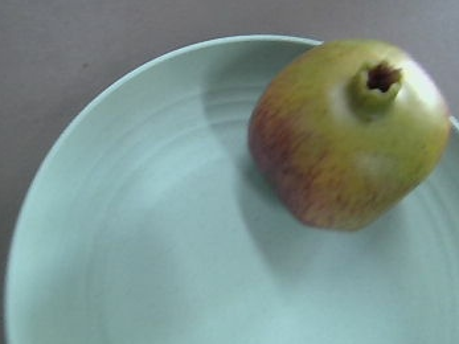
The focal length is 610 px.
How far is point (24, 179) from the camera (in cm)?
28.8
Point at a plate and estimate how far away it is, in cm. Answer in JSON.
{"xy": [158, 256], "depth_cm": 27.7}
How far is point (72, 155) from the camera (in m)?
0.266
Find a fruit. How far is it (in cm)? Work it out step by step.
Pixel: (348, 129)
Opposite edges: (272, 186), (425, 72)
Apparent size = √((425 − 272)² + (186 − 72)²) = 191 px
Real size ≈ 7.4 cm
Depth = focal length × real size ÷ apparent size = 610 × 7.4 ÷ 191 = 23.6 cm
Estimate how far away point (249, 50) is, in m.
0.287
